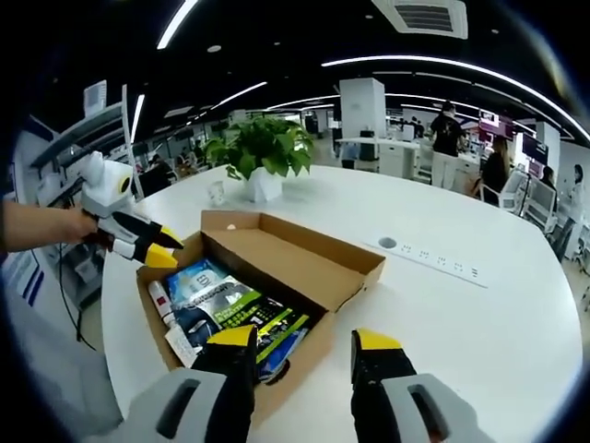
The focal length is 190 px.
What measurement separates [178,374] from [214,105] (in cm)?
695.3

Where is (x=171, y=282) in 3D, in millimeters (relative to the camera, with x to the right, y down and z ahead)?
(-233, 81, 286)

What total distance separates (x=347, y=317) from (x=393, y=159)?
9.889 feet

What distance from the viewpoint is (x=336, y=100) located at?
4.917m

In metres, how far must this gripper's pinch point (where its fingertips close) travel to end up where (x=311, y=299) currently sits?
0.057

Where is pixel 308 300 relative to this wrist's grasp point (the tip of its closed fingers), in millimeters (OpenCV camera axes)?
(-6, 7, 59)

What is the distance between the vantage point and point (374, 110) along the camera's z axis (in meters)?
4.072

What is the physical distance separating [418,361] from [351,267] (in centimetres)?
18.9

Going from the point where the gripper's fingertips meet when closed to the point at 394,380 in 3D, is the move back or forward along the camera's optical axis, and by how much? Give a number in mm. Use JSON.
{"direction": "back", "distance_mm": 74}

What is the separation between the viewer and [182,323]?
0.187 metres

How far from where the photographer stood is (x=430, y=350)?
0.611 ft

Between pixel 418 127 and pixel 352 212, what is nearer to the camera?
pixel 352 212

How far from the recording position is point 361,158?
3750 mm

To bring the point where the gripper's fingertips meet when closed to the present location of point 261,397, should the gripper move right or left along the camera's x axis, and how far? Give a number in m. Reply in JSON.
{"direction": "left", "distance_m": 0.044}

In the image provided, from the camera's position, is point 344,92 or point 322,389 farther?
point 344,92

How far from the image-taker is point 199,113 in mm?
4928

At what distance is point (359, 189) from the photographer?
702 millimetres

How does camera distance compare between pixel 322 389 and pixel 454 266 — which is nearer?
pixel 322 389

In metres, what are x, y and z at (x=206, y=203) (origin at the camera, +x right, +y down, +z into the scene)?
(-0.403, -0.144, 0.743)

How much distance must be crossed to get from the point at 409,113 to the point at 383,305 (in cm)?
693.2

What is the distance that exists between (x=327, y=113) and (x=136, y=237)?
6502 millimetres

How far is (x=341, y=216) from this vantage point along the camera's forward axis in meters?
0.527

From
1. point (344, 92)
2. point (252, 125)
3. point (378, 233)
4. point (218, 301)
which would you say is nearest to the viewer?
point (218, 301)

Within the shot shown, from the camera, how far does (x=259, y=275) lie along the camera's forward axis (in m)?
0.234

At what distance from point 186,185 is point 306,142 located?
1.029 m

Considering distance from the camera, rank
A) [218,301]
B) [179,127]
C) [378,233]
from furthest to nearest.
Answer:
[179,127]
[378,233]
[218,301]

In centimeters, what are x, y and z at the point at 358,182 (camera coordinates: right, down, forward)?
(23.7, -23.7, 78.7)
